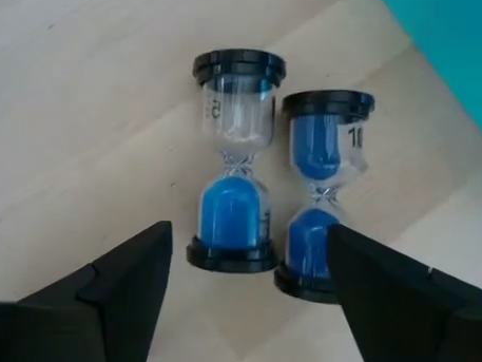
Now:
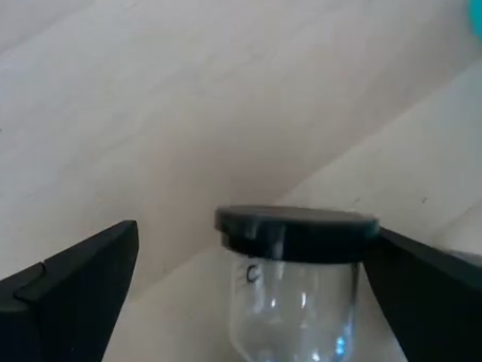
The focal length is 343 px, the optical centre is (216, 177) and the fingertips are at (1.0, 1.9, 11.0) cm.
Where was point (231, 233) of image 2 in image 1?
[203, 67]
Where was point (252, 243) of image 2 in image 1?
[212, 65]
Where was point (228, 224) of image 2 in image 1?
[201, 62]
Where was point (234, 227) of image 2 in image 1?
[205, 60]
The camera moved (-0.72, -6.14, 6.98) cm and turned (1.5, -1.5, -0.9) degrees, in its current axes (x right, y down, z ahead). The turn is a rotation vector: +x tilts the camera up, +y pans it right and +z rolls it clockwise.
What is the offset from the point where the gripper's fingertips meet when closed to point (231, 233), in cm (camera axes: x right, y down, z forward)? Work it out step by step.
In image 1: (203, 67)
Lens distortion: small
With the camera's turn undone = (203, 67) rotated by (-1.5, 1.5, 0.9) degrees = (214, 77)
Shift in y = 77 - 233 = -156 px
Pixels from centre = 77 - 177 = -100 px
Depth = (focal length · move down - pixels from centre · move ahead) / shift = (343 · (-6.14) - (-100) · 6.98) / (-156) = (-2106.02 - (-698)) / (-156) = -1408.02 / (-156) = 9.0 cm
Right of the camera = (x - centre x) · depth / focal length = (231 - 216) · 9.0 / 343 = 0.4 cm
Down from the camera = (y - centre y) · depth / focal length = (233 - 177) · 9.0 / 343 = 1.5 cm
Offset = (right, down, depth) - fingertips = (0.4, 1.5, 9.0) - (1.0, 1.9, 11.0) = (-0.6, -0.4, -2.0) cm
If I closed now, would that point be between the fingertips? maybe
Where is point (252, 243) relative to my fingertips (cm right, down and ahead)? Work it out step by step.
In image 1: (212, 65)
Lens distortion: small
With the camera's turn undone = (212, 65) rotated by (-1.5, 1.5, 0.9) degrees = (223, 75)
Shift in y = 75 - 243 = -168 px
Pixels from centre = 75 - 177 = -102 px
Depth = (focal length · move down - pixels from centre · move ahead) / shift = (343 · (-6.14) - (-102) · 6.98) / (-168) = (-2106.02 - (-711.96)) / (-168) = -1394.06 / (-168) = 8.3 cm
Right of the camera = (x - centre x) · depth / focal length = (252 - 216) · 8.3 / 343 = 0.9 cm
Down from the camera = (y - centre y) · depth / focal length = (243 - 177) · 8.3 / 343 = 1.6 cm
Offset = (right, down, depth) - fingertips = (0.9, 1.6, 8.3) - (1.0, 1.9, 11.0) = (-0.1, -0.3, -2.7) cm
If I closed now, would that point be between the fingertips? maybe
